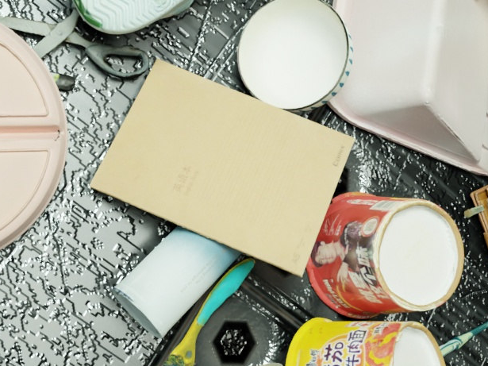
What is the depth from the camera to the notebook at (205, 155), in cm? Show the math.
Opposite edges: (121, 123), (328, 207)
True size across the line of sight ≈ 21.0 cm
Size in the image = √((328 − 121)² + (207 − 123)²) = 223 px
Focal length ≈ 730 px
Distance = focal length × true size ÷ size in the image = 730 × 21.0 ÷ 223 = 68.7 cm
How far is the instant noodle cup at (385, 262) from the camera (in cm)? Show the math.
Opposite edges: (309, 257), (464, 256)
True size across the line of sight ≈ 15.9 cm
Size in the image = √((464 − 309)² + (257 − 256)²) = 155 px
Distance = focal length × true size ÷ size in the image = 730 × 15.9 ÷ 155 = 74.9 cm
